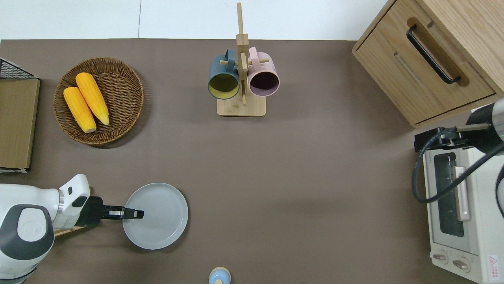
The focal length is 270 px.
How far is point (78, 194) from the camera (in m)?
0.594
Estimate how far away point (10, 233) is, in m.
0.475
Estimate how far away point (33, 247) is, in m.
0.490
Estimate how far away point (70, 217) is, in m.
0.601
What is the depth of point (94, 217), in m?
0.648
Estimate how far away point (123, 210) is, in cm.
68.1
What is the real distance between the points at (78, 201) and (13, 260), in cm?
15.0
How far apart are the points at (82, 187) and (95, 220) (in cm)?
10.1
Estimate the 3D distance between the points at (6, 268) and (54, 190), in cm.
17.1
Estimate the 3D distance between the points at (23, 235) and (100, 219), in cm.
17.9
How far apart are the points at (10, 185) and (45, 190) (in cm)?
6.3
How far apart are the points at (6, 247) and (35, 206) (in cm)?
8.8
